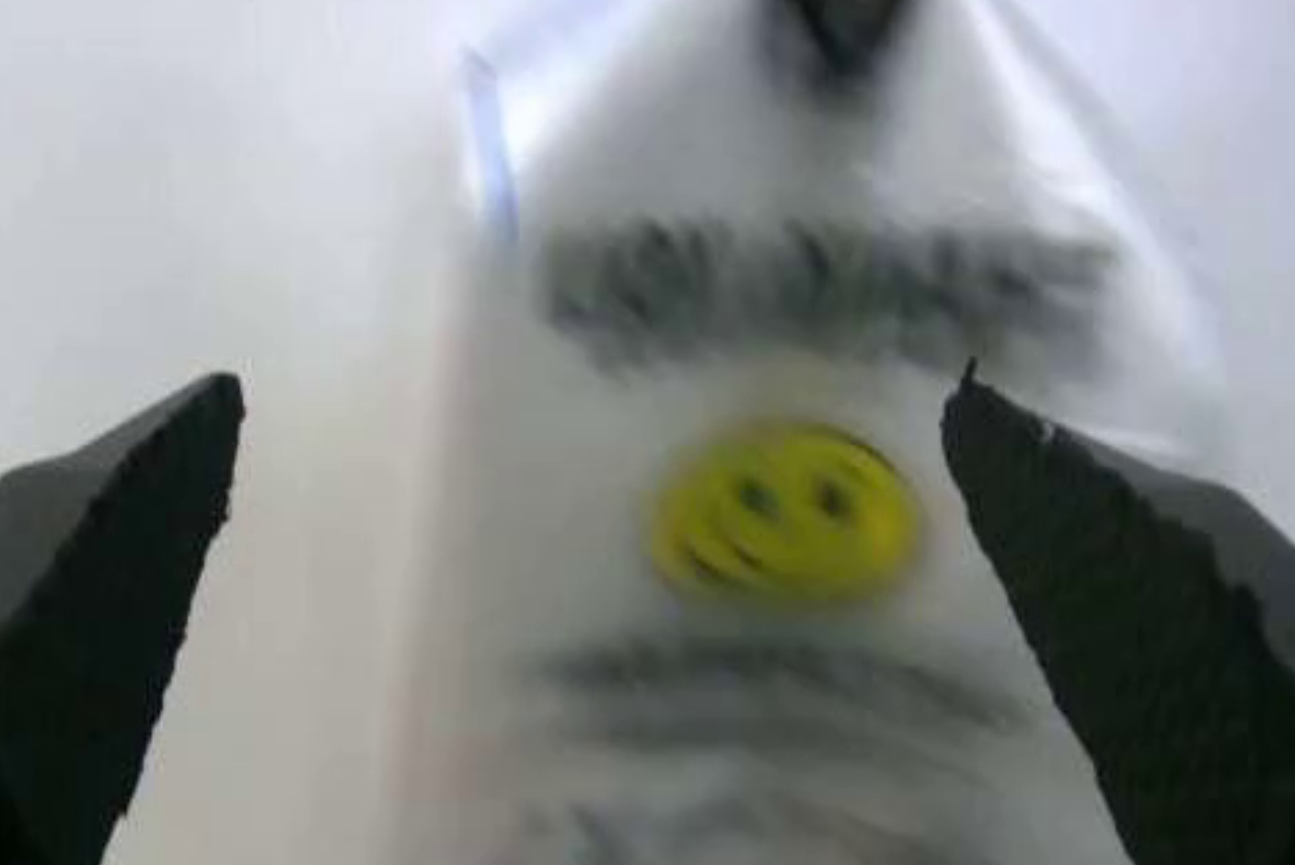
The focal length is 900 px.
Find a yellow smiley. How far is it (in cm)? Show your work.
Location: (791, 512)
Endpoints: (663, 500), (914, 525)
Span in pixels = √((914 - 663)² + (525 - 500)²) = 252 px
Physical span ≈ 11.2 cm
Distance = focal length × physical span / span in pixels = 900 × 11.2 / 252 = 40.0 cm
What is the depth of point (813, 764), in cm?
43.1
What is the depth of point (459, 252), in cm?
32.9
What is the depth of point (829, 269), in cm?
38.6
